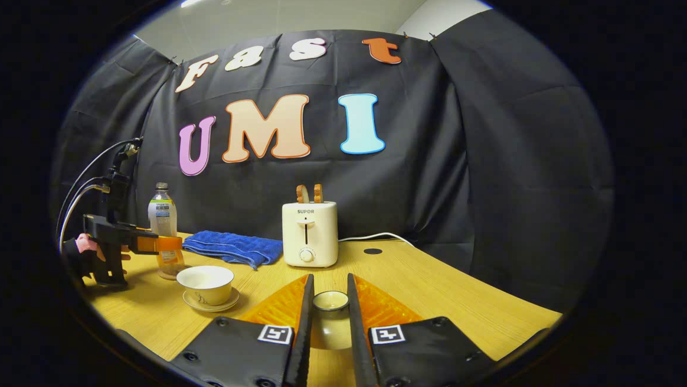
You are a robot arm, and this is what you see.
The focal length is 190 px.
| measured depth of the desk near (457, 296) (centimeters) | 24 |
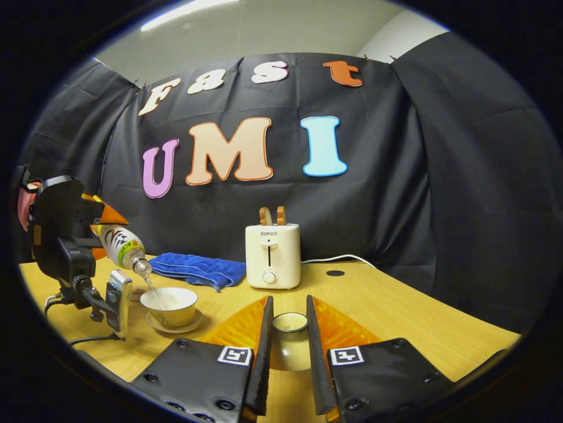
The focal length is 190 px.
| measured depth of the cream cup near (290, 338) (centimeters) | 10 |
